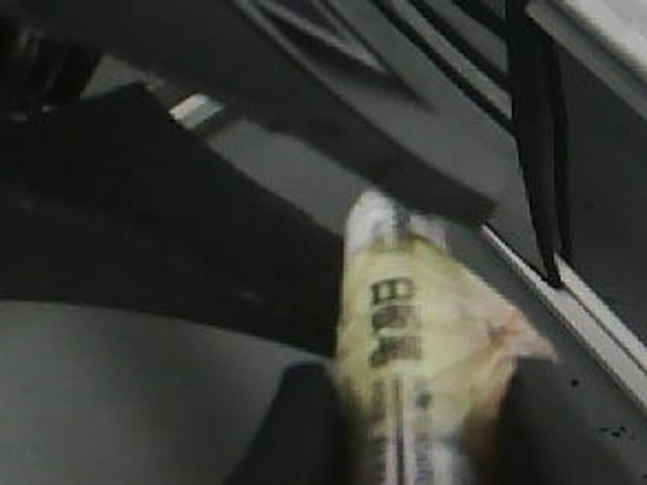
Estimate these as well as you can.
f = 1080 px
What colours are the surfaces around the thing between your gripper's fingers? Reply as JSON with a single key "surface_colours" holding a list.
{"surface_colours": ["grey", "black"]}
From where the camera stands, is the point @ (402, 322) or the spot at (147, 202) closer?
The point @ (402, 322).
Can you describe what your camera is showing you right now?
A pale yellow wrapped item with dark printed characters sits between two dark gripper fingers at the bottom of the view. Around it are grey and black surfaces, with dark straps or bands and a light metallic-looking edge on the right. The picture is rather blurry.
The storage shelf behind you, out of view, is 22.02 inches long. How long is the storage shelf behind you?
22.02 inches
Which of the spot at (335, 293) or the spot at (65, 468) is the shorter distance from the camera?
The spot at (335, 293).
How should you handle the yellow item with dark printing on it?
Hold it with a gentle, steady grip so that its thin-looking wrapping doesn't tear or get crushed.
